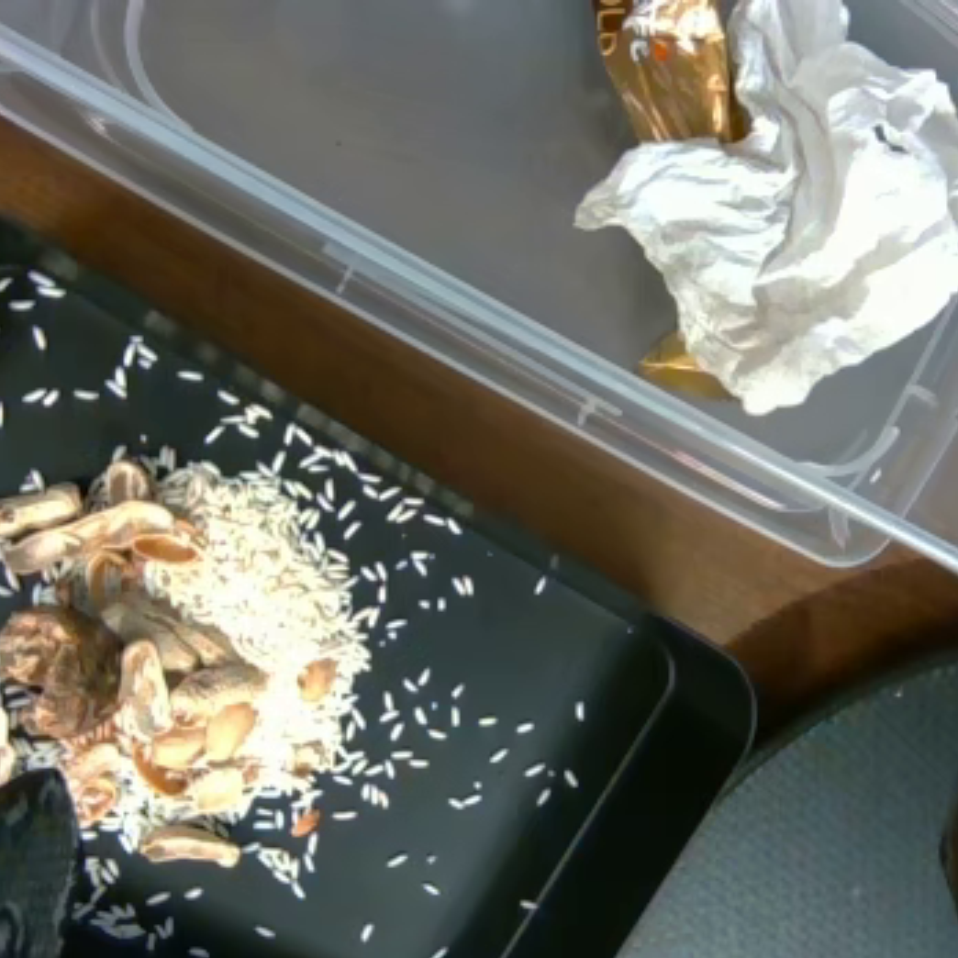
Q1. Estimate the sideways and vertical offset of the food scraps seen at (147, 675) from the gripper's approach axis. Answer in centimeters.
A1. It's 10.6 centimeters to the left and 8.5 centimeters down.

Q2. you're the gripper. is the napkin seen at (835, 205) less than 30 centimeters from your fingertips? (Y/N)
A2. Y

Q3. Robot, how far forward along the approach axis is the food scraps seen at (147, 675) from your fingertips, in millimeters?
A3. 134 millimeters or so.

